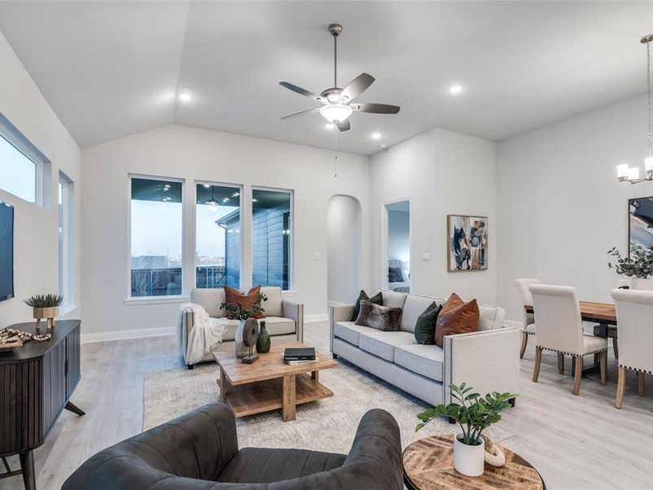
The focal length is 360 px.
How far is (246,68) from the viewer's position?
4071mm

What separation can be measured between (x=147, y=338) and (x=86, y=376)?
1.71 m

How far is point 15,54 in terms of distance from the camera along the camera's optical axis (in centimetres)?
286

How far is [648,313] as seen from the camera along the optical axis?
276 centimetres

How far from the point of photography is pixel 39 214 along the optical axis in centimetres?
354

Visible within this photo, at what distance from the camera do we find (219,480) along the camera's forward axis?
1410 millimetres

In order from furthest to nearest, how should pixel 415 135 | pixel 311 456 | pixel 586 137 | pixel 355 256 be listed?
pixel 355 256
pixel 415 135
pixel 586 137
pixel 311 456

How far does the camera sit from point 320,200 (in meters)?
7.16

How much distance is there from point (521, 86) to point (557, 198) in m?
2.03

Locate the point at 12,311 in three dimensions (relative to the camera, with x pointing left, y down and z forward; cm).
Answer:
(241, 51, 288)

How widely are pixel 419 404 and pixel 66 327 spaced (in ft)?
9.50

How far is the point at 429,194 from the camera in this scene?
5.96 m

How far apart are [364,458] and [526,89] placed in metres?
4.87

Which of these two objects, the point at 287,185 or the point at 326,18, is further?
the point at 287,185

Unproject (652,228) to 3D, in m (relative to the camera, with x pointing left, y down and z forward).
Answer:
(-4.08, -0.21, 4.35)

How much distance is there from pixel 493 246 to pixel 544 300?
3.15 meters

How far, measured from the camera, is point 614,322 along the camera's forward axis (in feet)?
10.9

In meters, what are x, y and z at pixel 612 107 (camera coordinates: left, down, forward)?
(-3.90, -1.87, 4.76)

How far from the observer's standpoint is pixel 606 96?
455cm

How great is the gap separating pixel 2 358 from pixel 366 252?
6160 millimetres

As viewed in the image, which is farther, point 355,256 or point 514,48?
point 355,256

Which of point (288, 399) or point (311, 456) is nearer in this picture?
point (311, 456)

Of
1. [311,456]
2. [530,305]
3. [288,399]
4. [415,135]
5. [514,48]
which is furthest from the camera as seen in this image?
[415,135]
